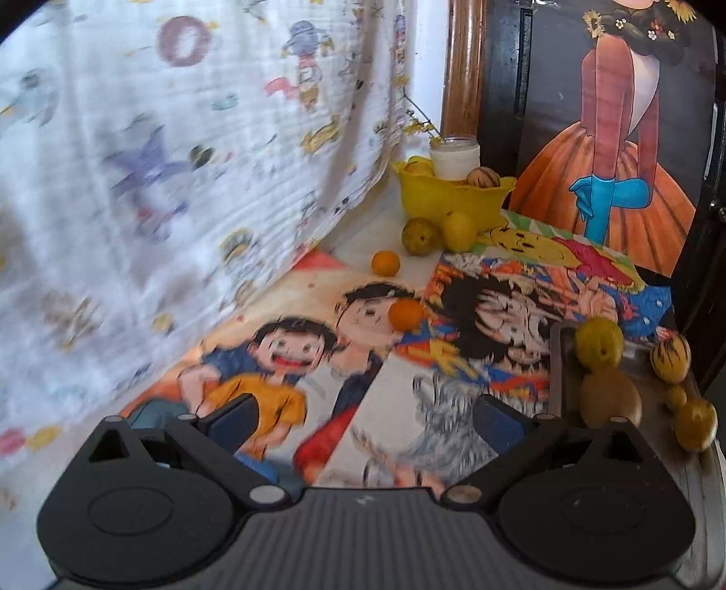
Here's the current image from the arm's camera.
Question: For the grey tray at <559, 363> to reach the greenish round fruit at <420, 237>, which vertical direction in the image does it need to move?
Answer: up

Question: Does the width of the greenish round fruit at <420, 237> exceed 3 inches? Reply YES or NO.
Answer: NO

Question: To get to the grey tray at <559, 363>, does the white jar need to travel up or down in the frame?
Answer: down

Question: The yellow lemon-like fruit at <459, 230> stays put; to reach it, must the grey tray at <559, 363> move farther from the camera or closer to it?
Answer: farther

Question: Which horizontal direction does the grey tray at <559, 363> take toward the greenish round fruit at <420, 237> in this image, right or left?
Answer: left

